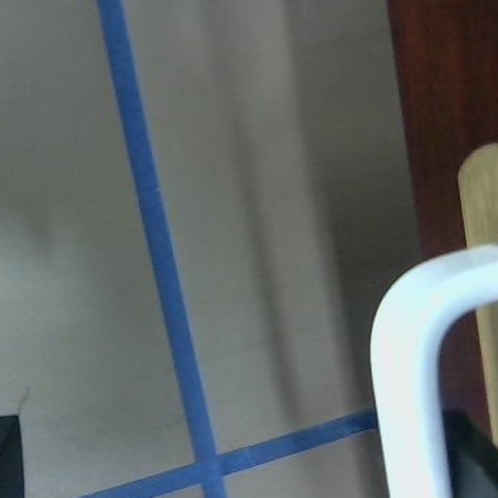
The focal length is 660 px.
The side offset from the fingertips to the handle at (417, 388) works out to 1.6 in right.
